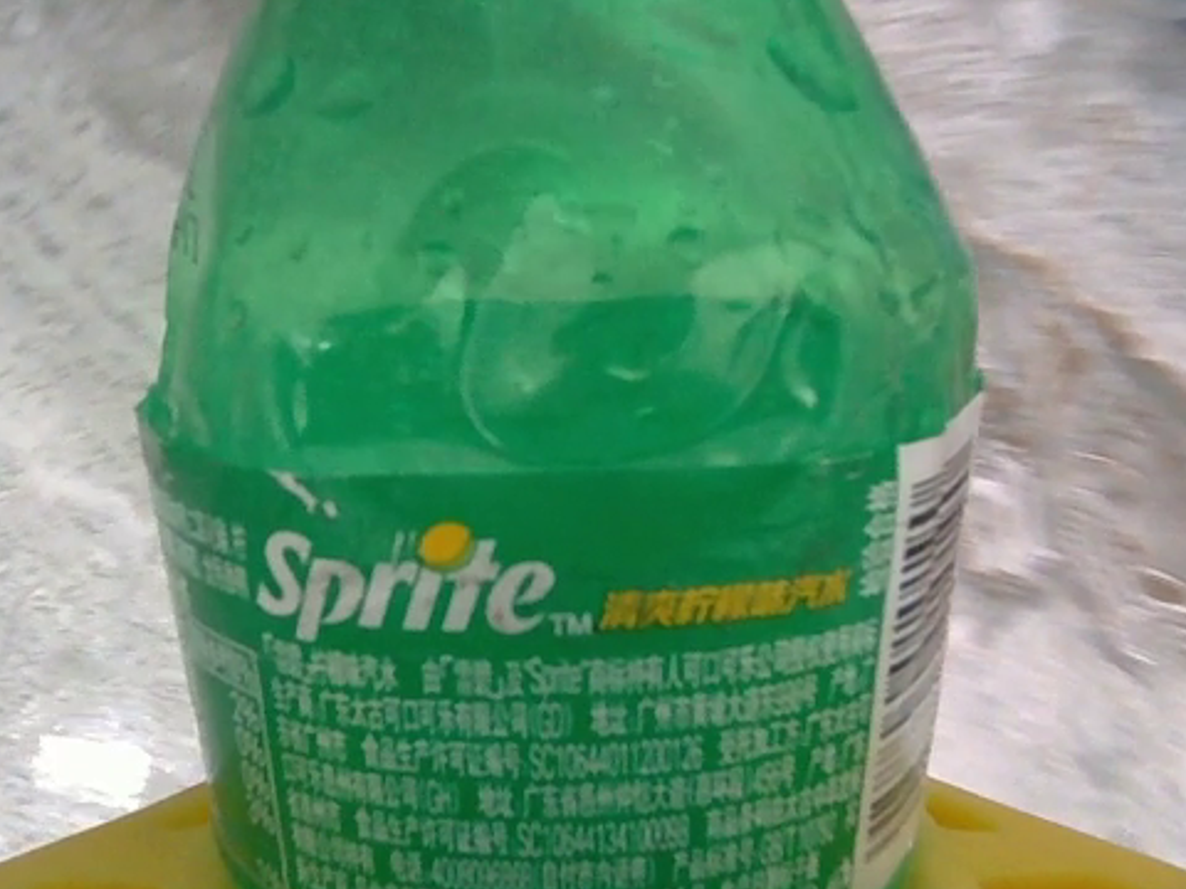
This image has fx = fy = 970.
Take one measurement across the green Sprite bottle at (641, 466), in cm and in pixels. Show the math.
True size ≈ 5.0 cm
Endpoints: (149, 466), (969, 466)
Size in pixels = 969 − 149 = 820 px
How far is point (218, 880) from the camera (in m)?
0.07
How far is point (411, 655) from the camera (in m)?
0.05
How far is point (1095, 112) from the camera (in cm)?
17.9
